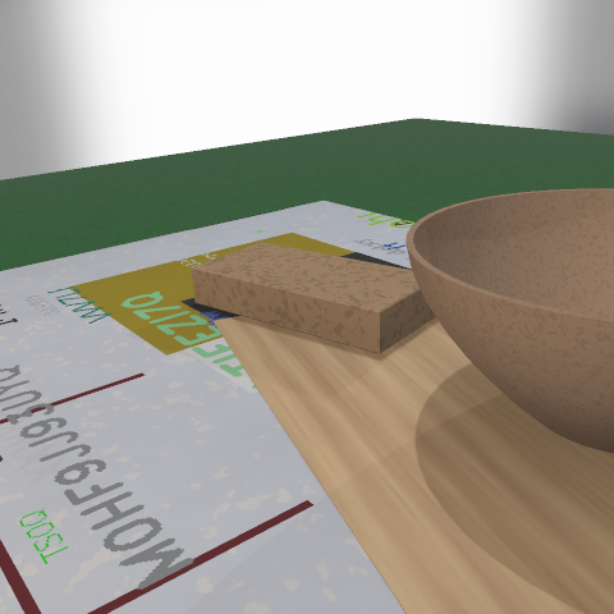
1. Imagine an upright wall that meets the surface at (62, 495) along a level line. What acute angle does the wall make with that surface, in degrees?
90°
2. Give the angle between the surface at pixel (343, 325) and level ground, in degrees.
90°
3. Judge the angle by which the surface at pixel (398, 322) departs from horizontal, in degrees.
90°
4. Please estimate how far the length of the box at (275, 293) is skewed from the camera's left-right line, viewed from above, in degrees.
39°
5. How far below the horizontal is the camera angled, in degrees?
21°
